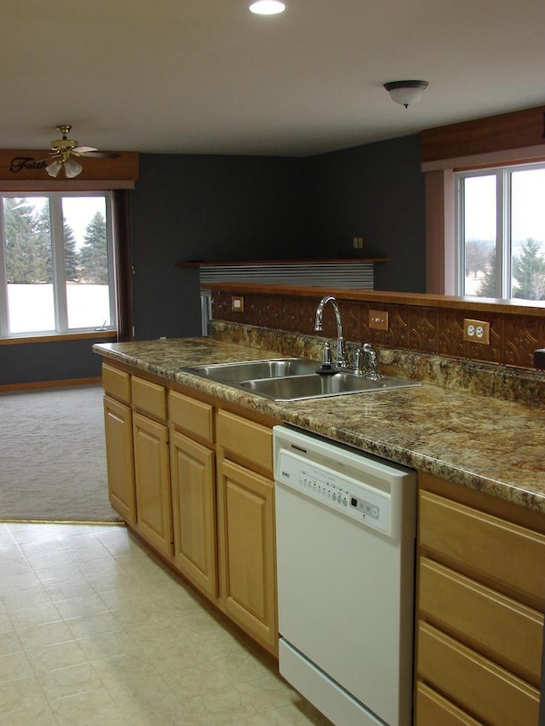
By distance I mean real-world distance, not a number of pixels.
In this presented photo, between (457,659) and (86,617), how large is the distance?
5.91ft

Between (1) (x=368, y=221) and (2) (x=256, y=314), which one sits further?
(1) (x=368, y=221)

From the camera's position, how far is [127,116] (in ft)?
20.0

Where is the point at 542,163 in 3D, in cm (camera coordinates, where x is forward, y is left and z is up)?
(635, -212, 156)

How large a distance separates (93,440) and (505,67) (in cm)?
380

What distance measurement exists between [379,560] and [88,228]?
732 centimetres

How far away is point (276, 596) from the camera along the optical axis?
2.55 meters

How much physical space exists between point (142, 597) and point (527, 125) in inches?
185

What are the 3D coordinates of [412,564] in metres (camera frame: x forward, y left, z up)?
(1.92, -0.33, -0.48)

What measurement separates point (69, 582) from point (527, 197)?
483cm

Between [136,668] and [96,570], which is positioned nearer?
[136,668]

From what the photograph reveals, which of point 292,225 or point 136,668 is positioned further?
point 292,225

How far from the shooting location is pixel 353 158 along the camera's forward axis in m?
8.43

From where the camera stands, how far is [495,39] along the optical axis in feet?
13.3

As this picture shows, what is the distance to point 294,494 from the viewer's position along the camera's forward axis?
7.69 ft

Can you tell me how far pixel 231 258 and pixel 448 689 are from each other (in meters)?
7.55

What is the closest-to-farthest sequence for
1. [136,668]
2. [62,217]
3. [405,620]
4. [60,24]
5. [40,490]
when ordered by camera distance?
1. [405,620]
2. [136,668]
3. [60,24]
4. [40,490]
5. [62,217]

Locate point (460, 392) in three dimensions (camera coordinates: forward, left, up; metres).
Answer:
(2.65, -0.62, -0.10)

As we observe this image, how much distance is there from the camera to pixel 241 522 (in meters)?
2.73

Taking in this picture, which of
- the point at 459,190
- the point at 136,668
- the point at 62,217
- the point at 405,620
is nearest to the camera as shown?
the point at 405,620

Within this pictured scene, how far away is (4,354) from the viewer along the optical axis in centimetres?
831

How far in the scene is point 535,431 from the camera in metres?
2.09

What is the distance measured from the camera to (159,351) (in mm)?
3843
